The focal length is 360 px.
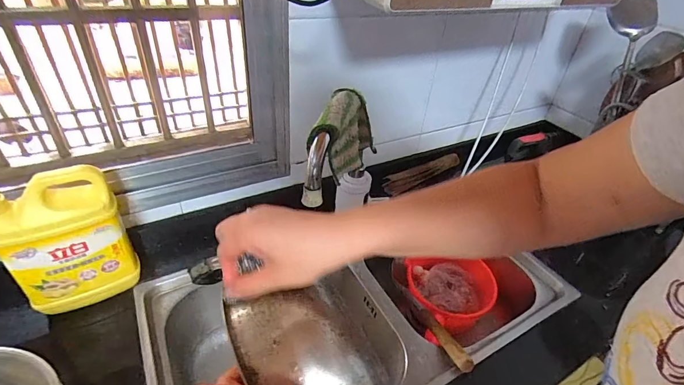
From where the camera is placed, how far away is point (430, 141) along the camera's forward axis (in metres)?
0.995

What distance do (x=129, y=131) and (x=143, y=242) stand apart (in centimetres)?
167.2

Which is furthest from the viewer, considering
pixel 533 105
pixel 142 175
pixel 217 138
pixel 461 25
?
pixel 533 105

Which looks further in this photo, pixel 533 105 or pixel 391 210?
pixel 533 105

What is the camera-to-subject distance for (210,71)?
2097mm

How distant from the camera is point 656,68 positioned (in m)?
0.800

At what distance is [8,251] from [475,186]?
1.934 ft

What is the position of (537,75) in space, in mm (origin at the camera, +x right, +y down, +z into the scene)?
(570, -343, 1031)

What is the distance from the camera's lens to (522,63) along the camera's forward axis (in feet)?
3.175

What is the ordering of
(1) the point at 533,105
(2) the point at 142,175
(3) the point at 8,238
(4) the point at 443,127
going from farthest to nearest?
(1) the point at 533,105 → (4) the point at 443,127 → (2) the point at 142,175 → (3) the point at 8,238

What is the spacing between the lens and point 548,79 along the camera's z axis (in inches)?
42.89

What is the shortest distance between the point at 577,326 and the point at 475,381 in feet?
0.760

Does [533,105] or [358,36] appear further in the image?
[533,105]

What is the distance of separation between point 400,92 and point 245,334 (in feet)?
2.265

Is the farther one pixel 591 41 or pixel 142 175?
pixel 591 41

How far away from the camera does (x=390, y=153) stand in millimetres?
945

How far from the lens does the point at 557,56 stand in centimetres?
103.8

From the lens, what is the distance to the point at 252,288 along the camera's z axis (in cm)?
32.6

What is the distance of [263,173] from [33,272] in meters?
0.394

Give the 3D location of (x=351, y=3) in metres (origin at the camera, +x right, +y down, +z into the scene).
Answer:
(0.018, -0.336, 0.639)

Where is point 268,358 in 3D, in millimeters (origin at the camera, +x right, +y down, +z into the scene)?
(-57, 131, 294)

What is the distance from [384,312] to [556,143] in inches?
33.80

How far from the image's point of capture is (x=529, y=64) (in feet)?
3.208
